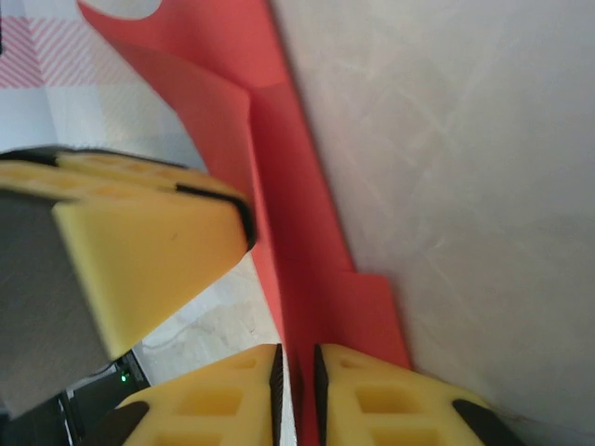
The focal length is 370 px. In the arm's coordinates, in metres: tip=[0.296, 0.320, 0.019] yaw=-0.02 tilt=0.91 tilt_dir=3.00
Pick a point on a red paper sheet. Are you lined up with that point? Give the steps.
Red paper sheet: at (209, 55)
Spot straight below the gripper: (298, 362)
Offset right in the picture ≈ -0.042 m
Offset up in the picture ≈ 0.074 m
Picture right, in the arm's axes = (cos(yaw), sin(yaw)) = (cos(-0.02), sin(-0.02)) = (1.000, -0.020)
Picture up, in the arm's axes = (-sin(yaw), cos(yaw)) = (0.020, 1.000)
Move = offset right × picture right + offset up × picture up = -0.042 × (1.000, -0.020) + 0.074 × (0.020, 1.000) = (-0.041, 0.075) m
Target = tip + move = (0.296, 0.320) + (-0.041, 0.075) = (0.255, 0.395) m
Distance to move = √((-0.041)² + 0.075²) = 0.085 m
Lined up (within 0.02 m)? 0.085 ≥ 0.02, so no
